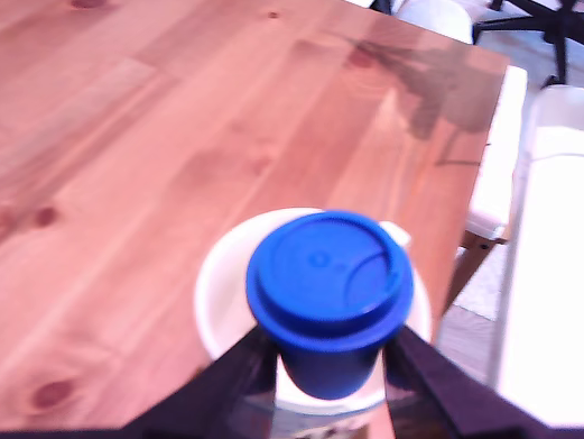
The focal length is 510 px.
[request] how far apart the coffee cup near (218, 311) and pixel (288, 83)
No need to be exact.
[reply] roughly 26 centimetres
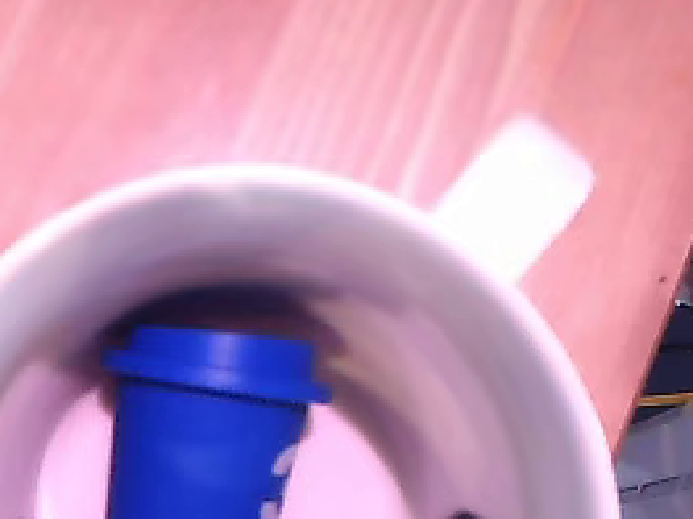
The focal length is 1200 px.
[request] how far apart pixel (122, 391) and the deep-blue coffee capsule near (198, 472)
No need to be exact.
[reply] roughly 2 centimetres
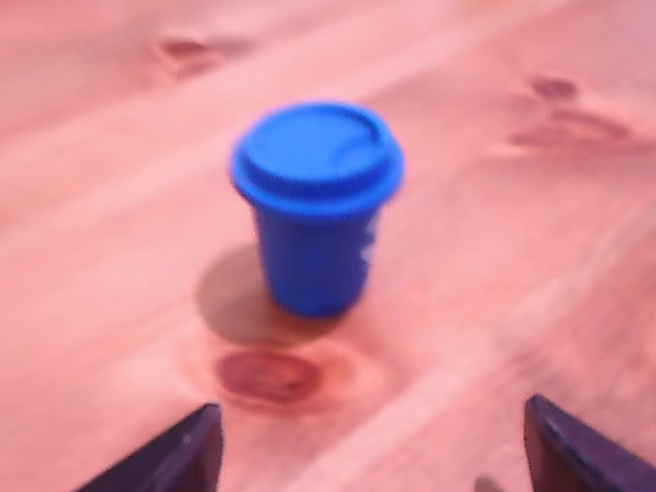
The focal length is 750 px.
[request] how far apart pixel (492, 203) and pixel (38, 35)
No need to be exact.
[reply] roughly 17 centimetres
